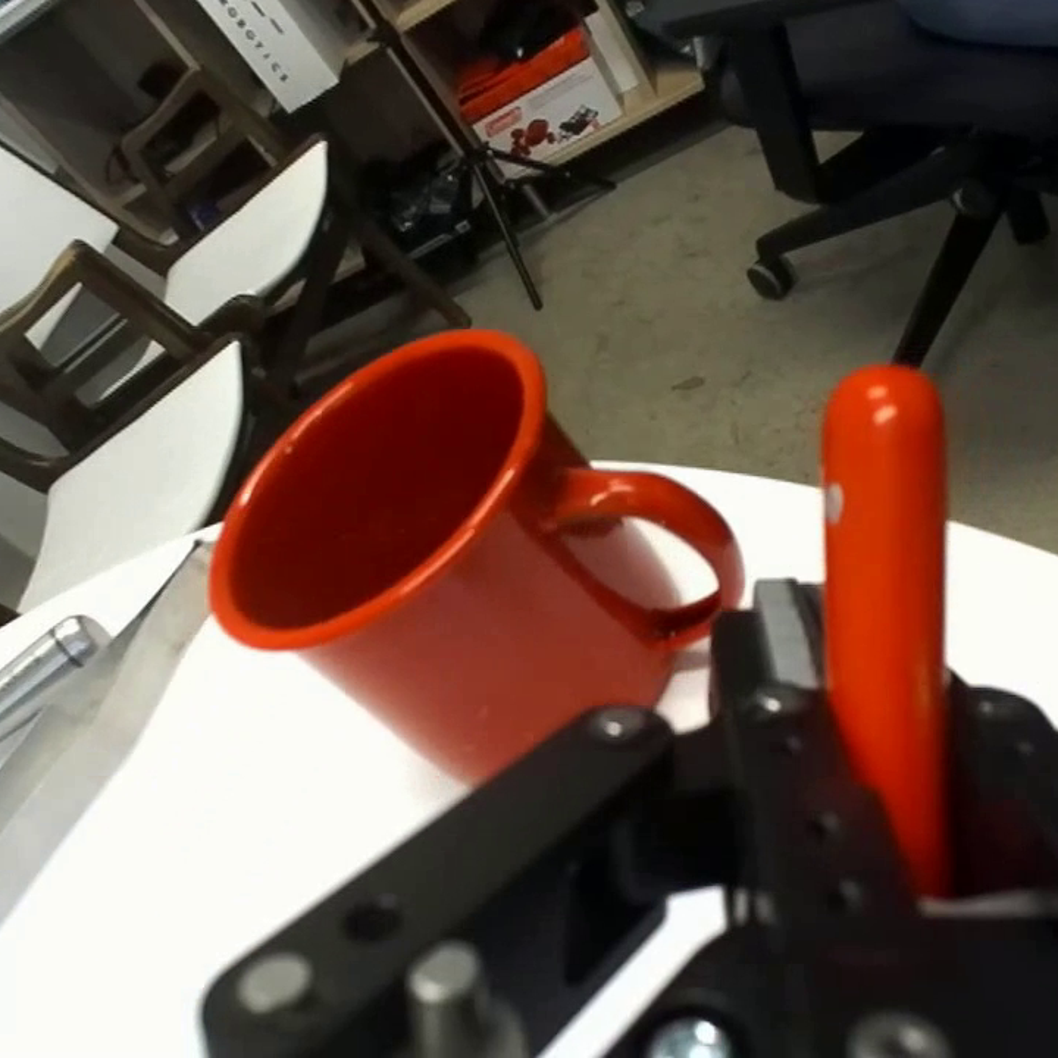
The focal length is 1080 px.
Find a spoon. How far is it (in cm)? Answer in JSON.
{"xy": [886, 588], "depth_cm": 11.6}
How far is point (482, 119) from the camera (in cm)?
225.5
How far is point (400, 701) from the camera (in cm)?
22.7
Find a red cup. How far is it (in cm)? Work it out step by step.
Pixel: (531, 647)
Edge pixels: (357, 699), (572, 448)
Span in the image = √((572 − 357)² + (699 − 448)²) = 330 px
Physical span ≈ 7.0 cm
Depth = focal length × physical span / span in the image = 1080 × 7.0 / 330 = 22.9 cm
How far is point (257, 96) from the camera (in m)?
2.103
